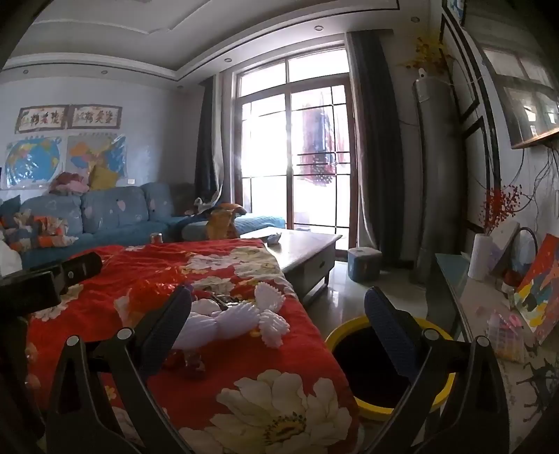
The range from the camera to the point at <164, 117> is 2.84 m.
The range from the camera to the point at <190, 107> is 3.09 m.
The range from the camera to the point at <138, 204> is 2.40 m.
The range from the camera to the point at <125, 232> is 1.80 m.
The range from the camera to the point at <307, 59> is 2.18 m.
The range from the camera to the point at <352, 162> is 2.19 m.
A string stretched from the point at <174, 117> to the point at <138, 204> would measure 1.68 m.
